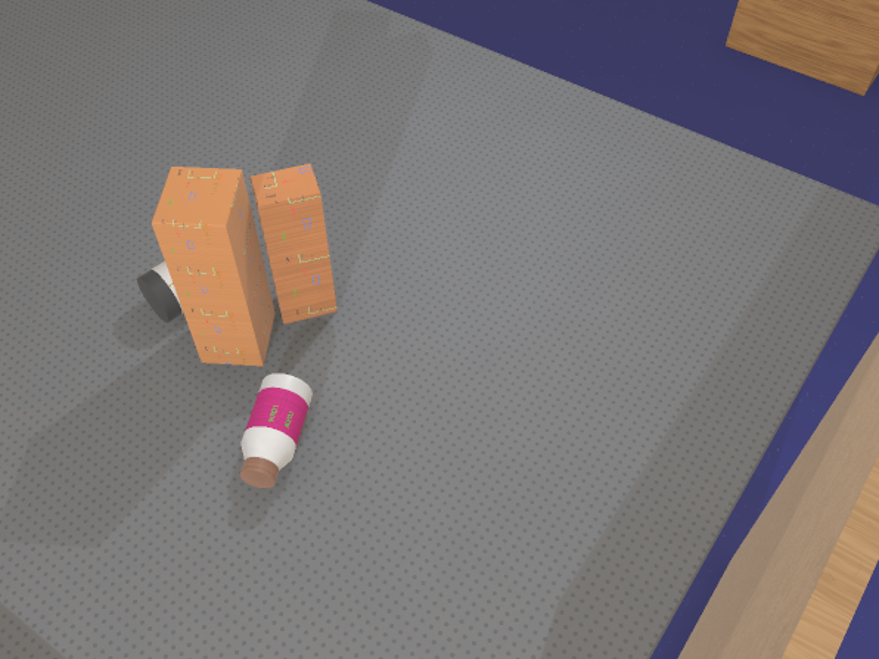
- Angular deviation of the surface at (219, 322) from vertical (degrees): 0
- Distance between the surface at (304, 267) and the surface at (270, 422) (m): 0.15
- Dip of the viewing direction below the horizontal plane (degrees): 52
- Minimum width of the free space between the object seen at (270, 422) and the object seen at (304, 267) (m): 0.09
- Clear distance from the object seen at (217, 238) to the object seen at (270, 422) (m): 0.04
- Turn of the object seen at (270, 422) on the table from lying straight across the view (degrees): 80
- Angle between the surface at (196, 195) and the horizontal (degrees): 0
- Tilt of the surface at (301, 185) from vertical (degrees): 90
